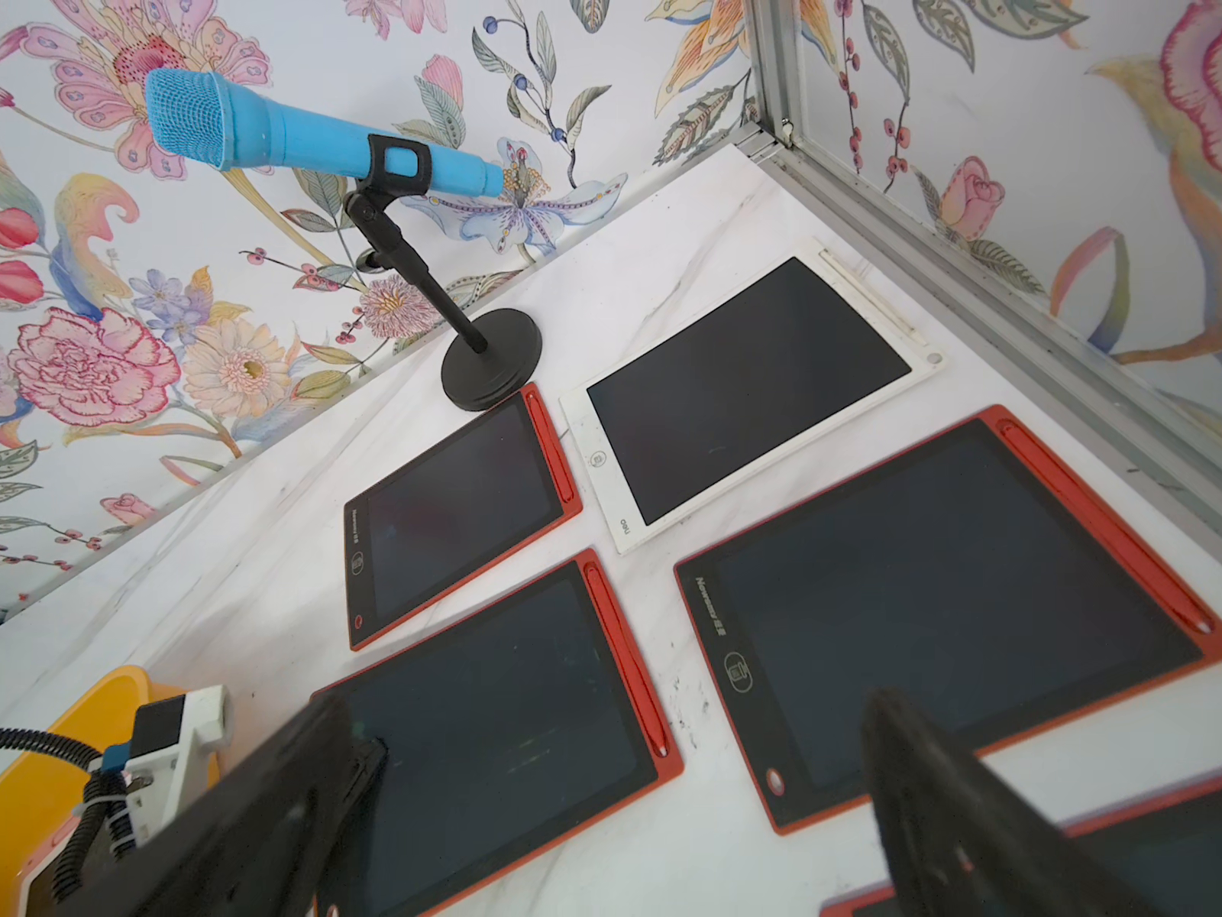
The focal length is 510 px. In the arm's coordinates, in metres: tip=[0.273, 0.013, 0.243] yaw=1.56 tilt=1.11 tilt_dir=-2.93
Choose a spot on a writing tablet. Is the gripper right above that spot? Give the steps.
Writing tablet: pixel (517, 717)
Spot straight below the gripper: (777, 790)
Gap right in the image ≈ -0.160 m
Gap up in the image ≈ 0.038 m
Image right, in the arm's axes = (cos(yaw), sin(yaw)) = (cos(1.56), sin(1.56)) = (0.011, 1.000)
Image up, in the arm's axes = (-sin(yaw), cos(yaw)) = (-1.000, 0.011)
Move = gap right × image right + gap up × image up = -0.160 × (0.011, 1.000) + 0.038 × (-1.000, 0.011) = (-0.040, -0.160) m
New position = tip + move = (0.273, 0.013) + (-0.040, -0.160) = (0.233, -0.147) m
Distance to move = √((-0.040)² + (-0.160)²) = 0.165 m
Lined up (within 0.02 m)? 0.165 ≥ 0.02, so no
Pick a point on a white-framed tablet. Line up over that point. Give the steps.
White-framed tablet: pixel (796, 351)
Spot straight below the gripper: (777, 790)
Gap right in the image ≈ 0.062 m
Gap up in the image ≈ 0.263 m
Image right, in the arm's axes = (cos(yaw), sin(yaw)) = (cos(1.56), sin(1.56)) = (0.011, 1.000)
Image up, in the arm's axes = (-sin(yaw), cos(yaw)) = (-1.000, 0.011)
Move = gap right × image right + gap up × image up = 0.062 × (0.011, 1.000) + 0.263 × (-1.000, 0.011) = (-0.262, 0.065) m
New position = tip + move = (0.273, 0.013) + (-0.262, 0.065) = (0.011, 0.078) m
Distance to move = √((-0.262)² + 0.065²) = 0.270 m
Lined up before the move (within 0.02 m)? 0.270 ≥ 0.02, so no
